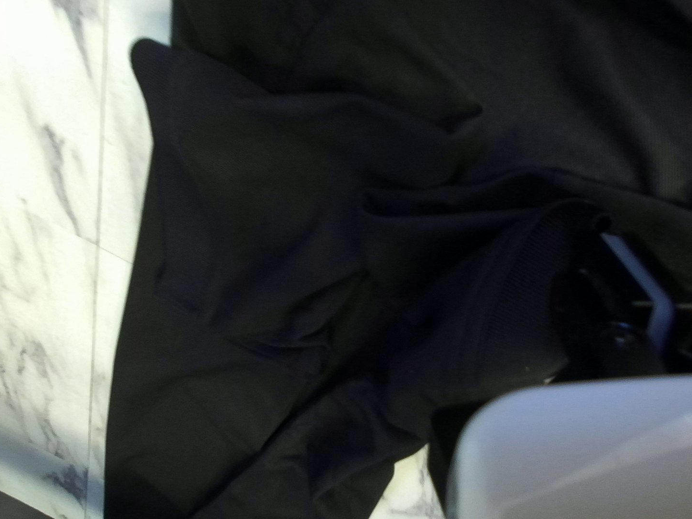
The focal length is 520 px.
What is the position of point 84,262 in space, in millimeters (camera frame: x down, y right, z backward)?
(2, -163, -342)

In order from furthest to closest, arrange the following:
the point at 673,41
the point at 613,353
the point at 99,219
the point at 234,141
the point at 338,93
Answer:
the point at 99,219 > the point at 234,141 > the point at 338,93 > the point at 673,41 > the point at 613,353

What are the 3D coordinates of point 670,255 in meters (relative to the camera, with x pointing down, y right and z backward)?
(-0.001, 0.112, -0.170)

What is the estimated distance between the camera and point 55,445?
1.677 feet

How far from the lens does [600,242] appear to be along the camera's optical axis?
13.4 centimetres

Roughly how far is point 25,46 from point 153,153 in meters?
0.076

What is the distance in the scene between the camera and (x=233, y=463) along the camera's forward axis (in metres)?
0.405

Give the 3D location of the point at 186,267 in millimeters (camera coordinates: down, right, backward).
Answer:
(5, -88, -298)

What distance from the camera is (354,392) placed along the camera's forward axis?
30.1 cm

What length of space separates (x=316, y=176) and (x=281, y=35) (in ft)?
0.187

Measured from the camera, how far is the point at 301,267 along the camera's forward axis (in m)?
0.254

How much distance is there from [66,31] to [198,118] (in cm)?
9.3

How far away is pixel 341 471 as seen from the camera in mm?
327

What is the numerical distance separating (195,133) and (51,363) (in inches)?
11.83

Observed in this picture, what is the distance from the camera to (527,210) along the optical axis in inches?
7.36

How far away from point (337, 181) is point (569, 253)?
0.327 ft

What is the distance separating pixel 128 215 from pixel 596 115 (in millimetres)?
247

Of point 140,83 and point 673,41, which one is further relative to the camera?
point 140,83

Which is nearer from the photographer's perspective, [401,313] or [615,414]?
[615,414]

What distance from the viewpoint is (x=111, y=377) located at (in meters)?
0.396

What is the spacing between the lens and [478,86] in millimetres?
178

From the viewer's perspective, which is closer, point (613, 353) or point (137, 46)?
point (613, 353)

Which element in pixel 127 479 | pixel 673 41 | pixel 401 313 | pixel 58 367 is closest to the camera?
pixel 673 41
